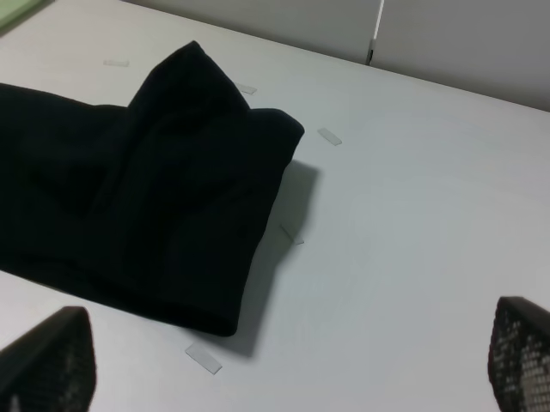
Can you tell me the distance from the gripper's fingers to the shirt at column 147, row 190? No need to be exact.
Roughly 0.33 meters.
